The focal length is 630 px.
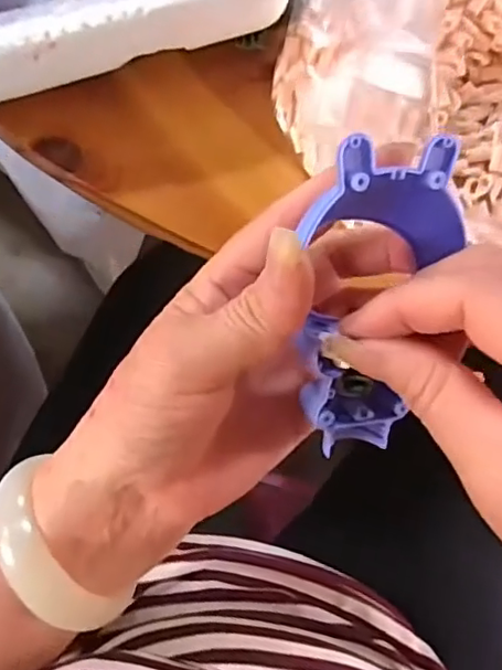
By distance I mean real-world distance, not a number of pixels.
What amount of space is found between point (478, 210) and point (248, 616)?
24.9cm

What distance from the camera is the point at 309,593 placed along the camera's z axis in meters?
0.374

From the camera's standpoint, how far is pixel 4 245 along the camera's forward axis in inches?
40.45

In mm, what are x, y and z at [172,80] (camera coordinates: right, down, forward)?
(-43, -137, 337)

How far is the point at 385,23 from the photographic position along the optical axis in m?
0.325

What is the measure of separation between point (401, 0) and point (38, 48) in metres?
0.176

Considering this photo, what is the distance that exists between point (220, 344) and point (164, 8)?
0.176m

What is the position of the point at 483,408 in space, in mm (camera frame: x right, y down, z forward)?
(60, 20, 175)

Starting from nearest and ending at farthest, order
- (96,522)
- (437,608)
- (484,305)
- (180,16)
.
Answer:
1. (484,305)
2. (96,522)
3. (180,16)
4. (437,608)

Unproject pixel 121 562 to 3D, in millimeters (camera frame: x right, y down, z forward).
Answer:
(-47, 82, 223)

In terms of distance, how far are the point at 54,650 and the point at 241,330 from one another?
0.155 metres

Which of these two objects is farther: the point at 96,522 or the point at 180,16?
the point at 180,16

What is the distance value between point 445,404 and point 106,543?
12.2cm

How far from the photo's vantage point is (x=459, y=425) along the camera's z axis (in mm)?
179

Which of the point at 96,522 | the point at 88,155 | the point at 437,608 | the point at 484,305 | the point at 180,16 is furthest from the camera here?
the point at 437,608

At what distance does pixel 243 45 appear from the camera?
1.159 feet

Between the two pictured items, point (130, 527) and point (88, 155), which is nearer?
point (130, 527)

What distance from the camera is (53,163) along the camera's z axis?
13.13 inches

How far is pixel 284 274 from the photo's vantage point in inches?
6.87

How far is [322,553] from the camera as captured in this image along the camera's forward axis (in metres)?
0.549

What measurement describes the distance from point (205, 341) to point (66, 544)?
3.57 inches

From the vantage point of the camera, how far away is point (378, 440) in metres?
0.229

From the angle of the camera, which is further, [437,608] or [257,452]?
[437,608]
